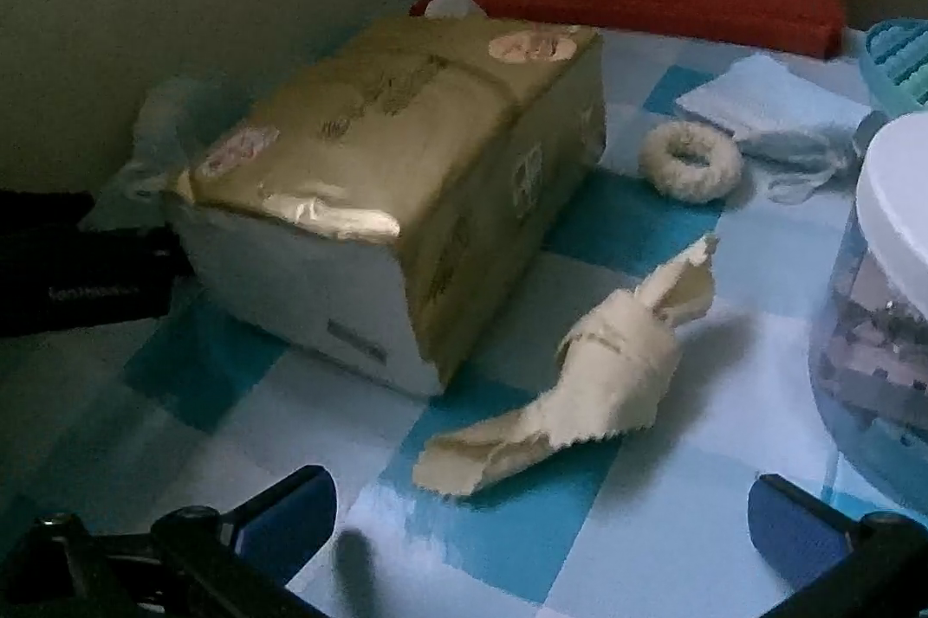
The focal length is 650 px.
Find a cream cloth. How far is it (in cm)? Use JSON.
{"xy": [585, 375], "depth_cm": 15.8}
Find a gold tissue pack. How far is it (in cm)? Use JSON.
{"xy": [394, 184], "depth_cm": 15.1}
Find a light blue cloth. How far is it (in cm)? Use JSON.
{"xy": [775, 98], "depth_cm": 24.1}
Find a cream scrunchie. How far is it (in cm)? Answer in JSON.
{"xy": [691, 160], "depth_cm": 25.1}
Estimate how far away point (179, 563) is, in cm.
7.8
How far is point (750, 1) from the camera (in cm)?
34.0
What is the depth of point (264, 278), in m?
0.171
